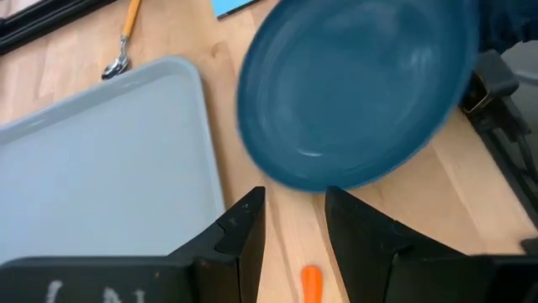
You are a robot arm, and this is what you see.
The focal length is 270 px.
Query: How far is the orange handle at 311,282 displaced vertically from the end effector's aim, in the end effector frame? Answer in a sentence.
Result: Viewed through the wrist-mounted camera, the orange handle at 311,282 is displaced vertically from the gripper's boresight by 6.3 inches down.
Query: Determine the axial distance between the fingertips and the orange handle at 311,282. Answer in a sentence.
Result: In the pointing direction, the distance still to close between the jaws and the orange handle at 311,282 is 4.7 inches.
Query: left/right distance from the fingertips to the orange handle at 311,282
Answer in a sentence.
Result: The left/right gap between the gripper fingers and the orange handle at 311,282 measures 1.2 inches right.
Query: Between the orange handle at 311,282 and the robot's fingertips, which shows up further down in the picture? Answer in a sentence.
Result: In the picture, the orange handle at 311,282 appears further down.
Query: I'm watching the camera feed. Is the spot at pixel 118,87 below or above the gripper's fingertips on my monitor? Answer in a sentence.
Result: In the shot, the spot at pixel 118,87 is above the gripper's fingertips.
